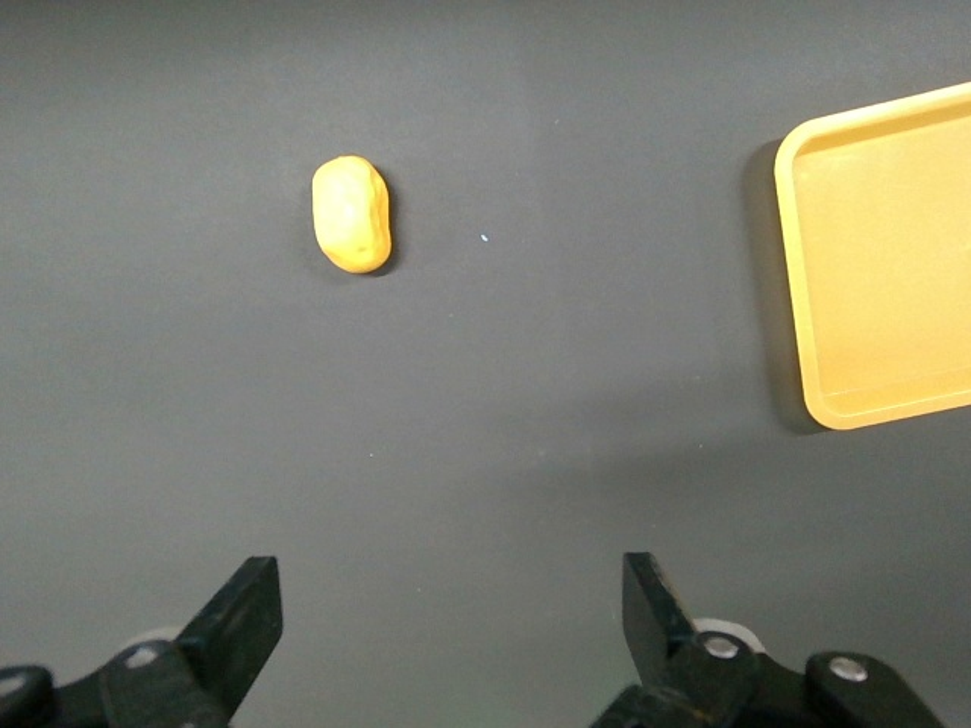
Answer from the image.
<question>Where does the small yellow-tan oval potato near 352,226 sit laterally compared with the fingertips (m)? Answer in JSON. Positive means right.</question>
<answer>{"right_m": -0.100}</answer>
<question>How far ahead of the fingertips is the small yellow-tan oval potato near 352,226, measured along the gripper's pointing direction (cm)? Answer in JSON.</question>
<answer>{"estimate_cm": 31.9}</answer>
